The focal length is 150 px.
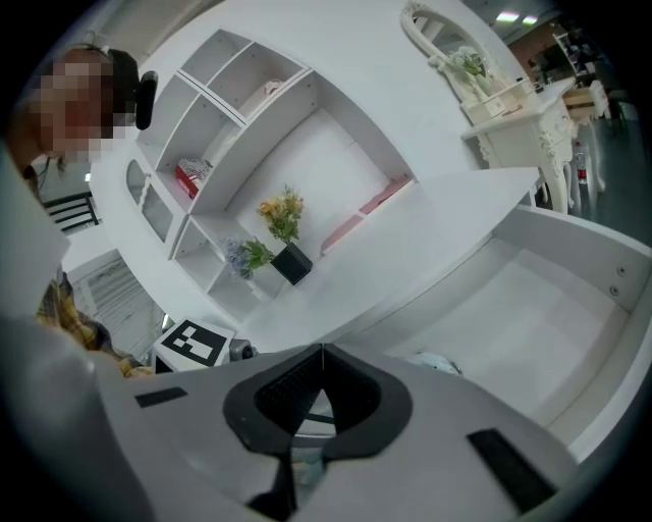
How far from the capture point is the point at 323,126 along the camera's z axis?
537 millimetres

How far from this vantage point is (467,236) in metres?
0.14

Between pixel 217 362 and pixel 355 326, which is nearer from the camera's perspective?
pixel 217 362

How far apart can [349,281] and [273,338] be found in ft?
0.68

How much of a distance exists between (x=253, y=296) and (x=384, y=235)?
80.6cm

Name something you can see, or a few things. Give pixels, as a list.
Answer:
- umbrella (438,362)
- drawer floor (531,295)

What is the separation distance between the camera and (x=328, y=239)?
0.67 metres

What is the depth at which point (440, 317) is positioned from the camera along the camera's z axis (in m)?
0.21

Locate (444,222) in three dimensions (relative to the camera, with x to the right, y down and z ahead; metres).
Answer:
(0.171, -0.060, 0.187)

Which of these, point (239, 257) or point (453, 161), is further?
point (453, 161)

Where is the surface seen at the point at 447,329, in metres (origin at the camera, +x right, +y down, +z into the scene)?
(0.186, 0.101, 0.191)

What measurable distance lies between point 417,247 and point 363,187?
1.777ft

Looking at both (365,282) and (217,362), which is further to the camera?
(365,282)

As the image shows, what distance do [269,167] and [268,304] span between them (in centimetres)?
60.9

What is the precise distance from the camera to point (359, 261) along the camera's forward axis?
0.30 meters

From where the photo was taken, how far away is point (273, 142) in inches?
21.04

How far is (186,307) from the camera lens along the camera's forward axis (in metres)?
0.96

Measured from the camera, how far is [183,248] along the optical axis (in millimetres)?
566
